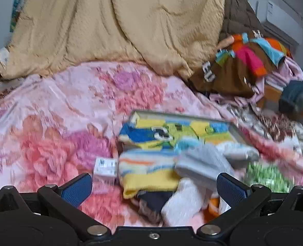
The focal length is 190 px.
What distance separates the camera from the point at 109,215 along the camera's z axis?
0.246 metres

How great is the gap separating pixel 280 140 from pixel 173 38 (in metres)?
0.831

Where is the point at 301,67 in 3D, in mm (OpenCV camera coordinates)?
(2110, -804, 2029)

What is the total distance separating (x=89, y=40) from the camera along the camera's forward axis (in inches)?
33.23

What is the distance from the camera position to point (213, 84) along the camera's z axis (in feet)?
2.772

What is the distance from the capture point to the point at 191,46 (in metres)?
0.989

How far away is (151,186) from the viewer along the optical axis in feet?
0.871

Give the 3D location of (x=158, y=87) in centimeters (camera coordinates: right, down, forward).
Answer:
(3.2, -15.7, 85.4)

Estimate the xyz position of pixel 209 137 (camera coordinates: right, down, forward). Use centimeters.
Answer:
(18.3, 4.6, 58.9)

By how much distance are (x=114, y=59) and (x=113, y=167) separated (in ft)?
2.128

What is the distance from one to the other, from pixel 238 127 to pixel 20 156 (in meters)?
0.656

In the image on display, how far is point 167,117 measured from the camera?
2.162 ft

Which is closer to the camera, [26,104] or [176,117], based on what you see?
[26,104]

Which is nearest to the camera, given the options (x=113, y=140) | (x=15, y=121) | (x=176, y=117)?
(x=15, y=121)

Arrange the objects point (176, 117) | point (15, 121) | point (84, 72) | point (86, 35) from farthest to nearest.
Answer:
point (86, 35) > point (84, 72) > point (176, 117) > point (15, 121)

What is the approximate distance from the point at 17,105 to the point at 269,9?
6.590ft

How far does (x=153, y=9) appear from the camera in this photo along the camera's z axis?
106.3cm

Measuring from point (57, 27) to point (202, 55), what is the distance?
0.781 m

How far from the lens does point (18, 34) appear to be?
31.48 inches

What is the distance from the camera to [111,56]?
85.0cm

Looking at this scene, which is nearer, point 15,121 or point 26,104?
point 15,121

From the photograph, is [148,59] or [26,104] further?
[148,59]

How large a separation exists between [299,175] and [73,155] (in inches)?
21.82
